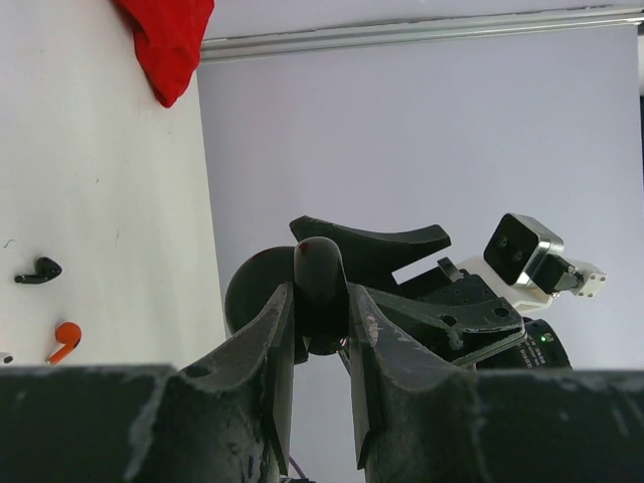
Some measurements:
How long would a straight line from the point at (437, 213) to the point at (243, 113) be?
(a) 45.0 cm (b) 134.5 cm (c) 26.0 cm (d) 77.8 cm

a

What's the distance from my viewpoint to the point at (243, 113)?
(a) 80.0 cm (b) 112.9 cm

a

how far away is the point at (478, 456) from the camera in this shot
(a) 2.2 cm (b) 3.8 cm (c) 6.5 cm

b

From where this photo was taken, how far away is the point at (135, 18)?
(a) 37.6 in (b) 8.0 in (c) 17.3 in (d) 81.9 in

c

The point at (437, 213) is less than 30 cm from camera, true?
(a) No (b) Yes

a

